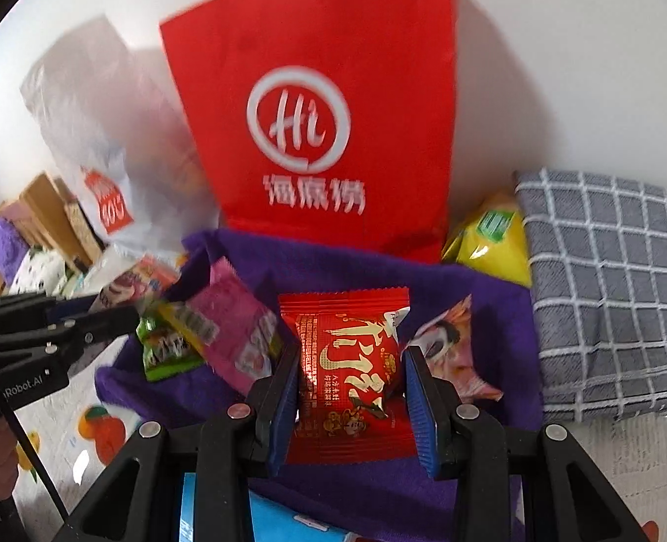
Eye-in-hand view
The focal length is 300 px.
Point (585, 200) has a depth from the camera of 21 centimeters.
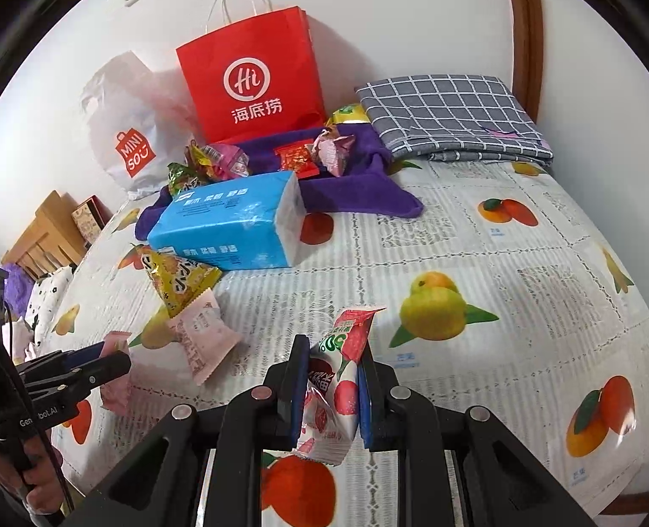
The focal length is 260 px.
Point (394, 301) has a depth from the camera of 19 centimeters.
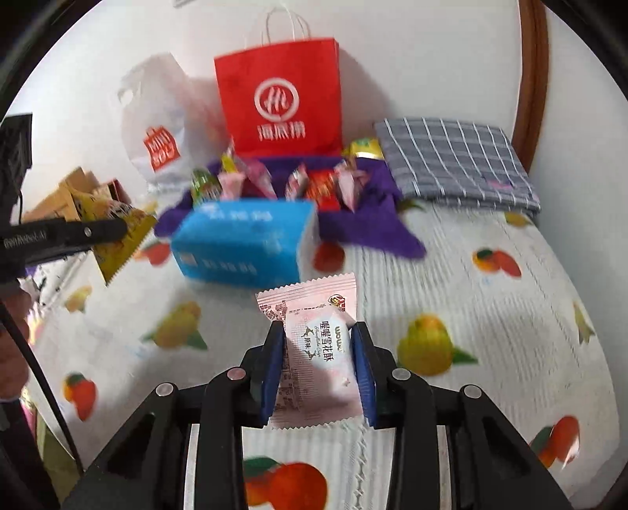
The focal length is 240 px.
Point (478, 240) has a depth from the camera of 29 centimeters.
